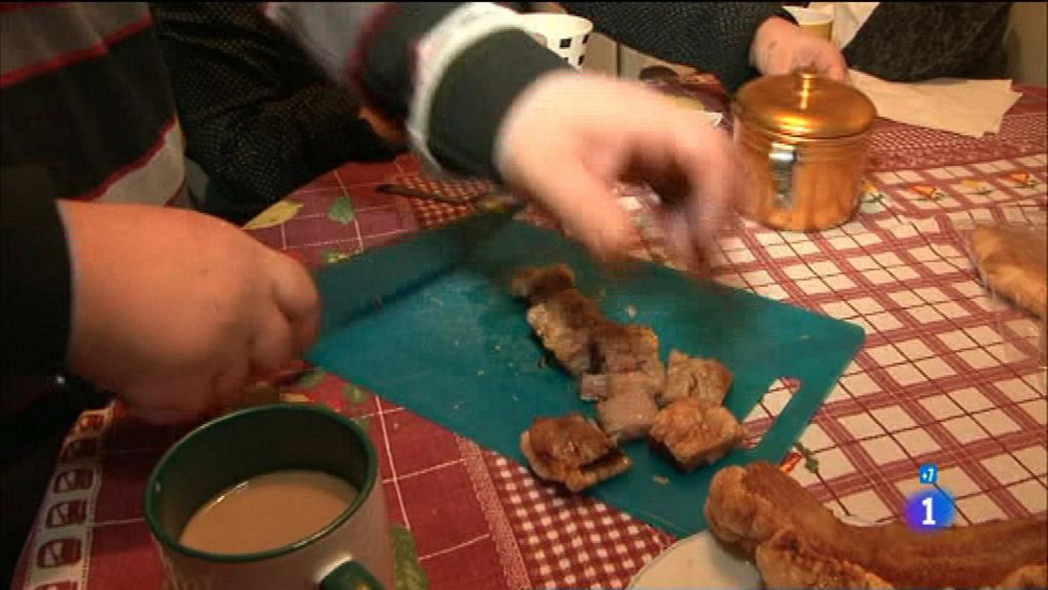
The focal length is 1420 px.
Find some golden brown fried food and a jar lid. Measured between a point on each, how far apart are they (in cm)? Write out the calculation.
Golden brown fried food: pixel (571, 452), depth ≈ 90.4 cm
Jar lid: pixel (805, 106), depth ≈ 114.9 cm
Offset in the image plane ≈ 32.1 cm
Depth offset = 114.9 - 90.4 = 24.5 cm
Total distance = √(offset in the image plane² + depth offset²) = √(32.1² + 24.5²) = 40.4 cm
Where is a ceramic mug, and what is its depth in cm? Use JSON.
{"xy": [561, 35], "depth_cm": 124.2}
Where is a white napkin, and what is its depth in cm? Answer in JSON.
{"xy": [941, 103], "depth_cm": 140.5}
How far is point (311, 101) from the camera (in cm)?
143.4
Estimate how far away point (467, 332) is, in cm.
104.9
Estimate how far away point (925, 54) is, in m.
1.491
